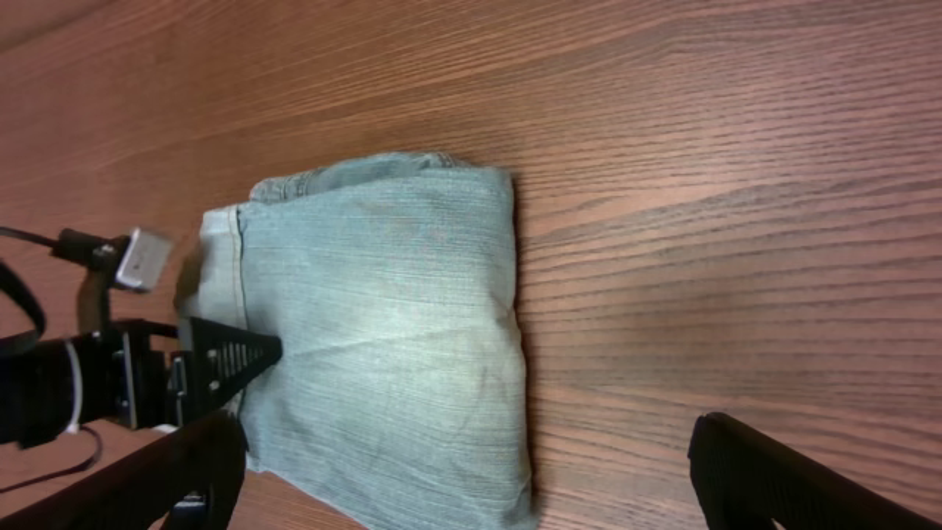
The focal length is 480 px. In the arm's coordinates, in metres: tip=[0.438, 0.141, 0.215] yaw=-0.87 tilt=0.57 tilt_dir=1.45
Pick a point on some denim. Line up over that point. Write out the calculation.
Denim: pixel (361, 256)
Spot straight below the gripper: (611, 312)
Error right in the picture ≈ -0.171 m
Error up in the picture ≈ 0.033 m
Picture right, in the arm's axes = (cos(yaw), sin(yaw)) = (cos(-0.87), sin(-0.87)) = (0.645, -0.764)
Picture up, in the arm's axes = (-sin(yaw), cos(yaw)) = (0.764, 0.645)
Move = error right × picture right + error up × picture up = -0.171 × (0.645, -0.764) + 0.033 × (0.764, 0.645) = (-0.085, 0.152) m
New position = tip + move = (0.438, 0.141) + (-0.085, 0.152) = (0.353, 0.293) m
Distance to move = √((-0.085)² + 0.152²) = 0.174 m
Lined up to begin with (within 0.02 m)? 0.174 ≥ 0.02, so no
